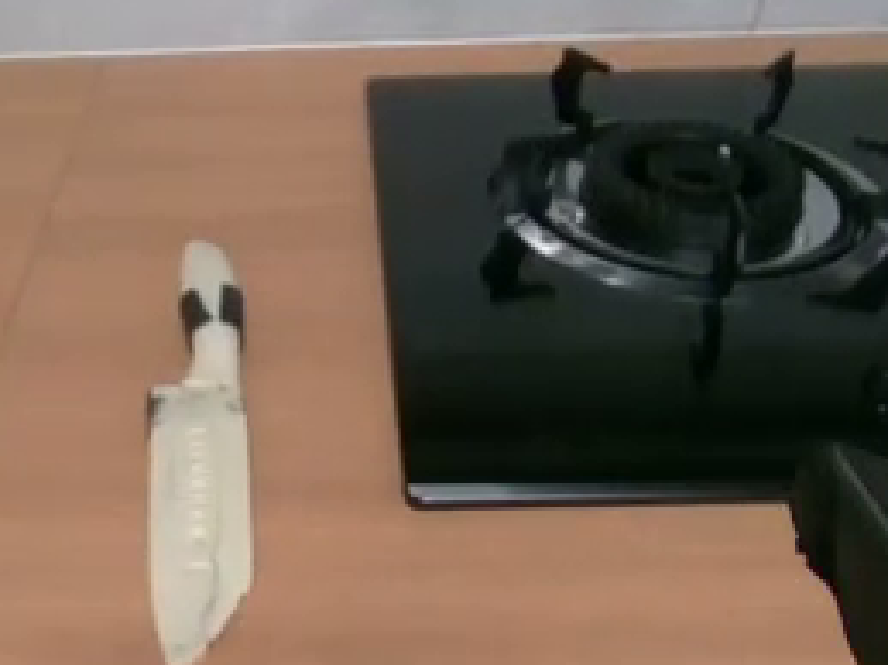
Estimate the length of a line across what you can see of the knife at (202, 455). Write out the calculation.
Actual size ~ 4.0 cm
Opposite edges: (149, 455), (248, 455)
Apparent size = 248 - 149 = 99 px
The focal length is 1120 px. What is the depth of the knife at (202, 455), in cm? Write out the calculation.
Depth = focal length * actual size / apparent size = 1120 * 4.0 / 99 = 45.3 cm
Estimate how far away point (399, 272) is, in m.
0.545
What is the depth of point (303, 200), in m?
0.603
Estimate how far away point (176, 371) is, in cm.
49.9
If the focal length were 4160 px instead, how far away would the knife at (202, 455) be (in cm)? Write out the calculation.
Depth = focal length * actual size / apparent size = 4160 * 4.0 / 99 = 168.1 cm
